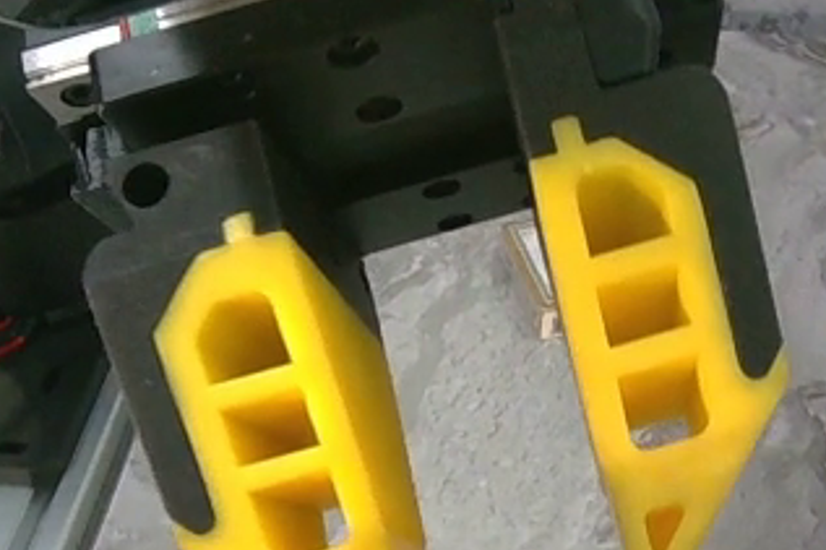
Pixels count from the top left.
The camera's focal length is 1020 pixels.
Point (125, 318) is twenty-three centimetres above the tabletop.
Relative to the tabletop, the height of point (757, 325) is twenty-three centimetres.
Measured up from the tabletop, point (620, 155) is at twenty-four centimetres.
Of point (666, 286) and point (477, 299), point (477, 299) is lower.
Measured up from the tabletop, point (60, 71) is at twenty-four centimetres.
